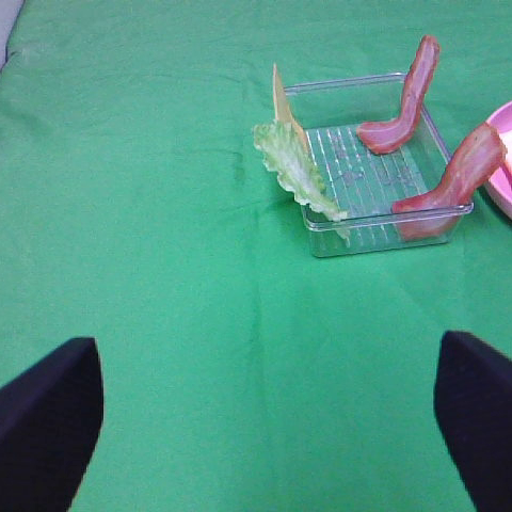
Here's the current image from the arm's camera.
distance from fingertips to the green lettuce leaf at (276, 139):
32.7 cm
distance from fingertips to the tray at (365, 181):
40.3 cm
